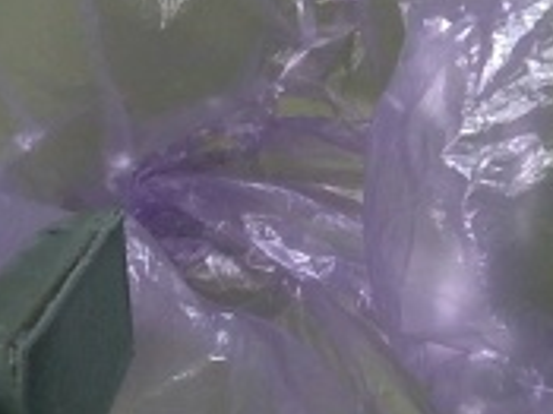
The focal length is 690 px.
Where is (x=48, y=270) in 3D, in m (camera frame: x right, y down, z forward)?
(-0.026, 0.007, 0.081)

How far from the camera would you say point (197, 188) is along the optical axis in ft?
0.64

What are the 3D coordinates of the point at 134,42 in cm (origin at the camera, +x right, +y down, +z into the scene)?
(-3.1, -3.7, 15.3)

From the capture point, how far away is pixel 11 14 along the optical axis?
0.431ft

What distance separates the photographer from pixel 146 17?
0.15 m

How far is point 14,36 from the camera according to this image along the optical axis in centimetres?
13.4

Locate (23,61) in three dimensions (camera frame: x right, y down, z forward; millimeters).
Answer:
(-50, -29, 138)

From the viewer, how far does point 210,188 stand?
19.5 cm

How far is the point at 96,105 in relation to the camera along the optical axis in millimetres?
157

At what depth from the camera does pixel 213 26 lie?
0.534 feet

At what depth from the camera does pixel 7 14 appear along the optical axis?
131mm

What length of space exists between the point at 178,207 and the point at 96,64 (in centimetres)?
5.6

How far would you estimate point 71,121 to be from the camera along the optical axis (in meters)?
0.15
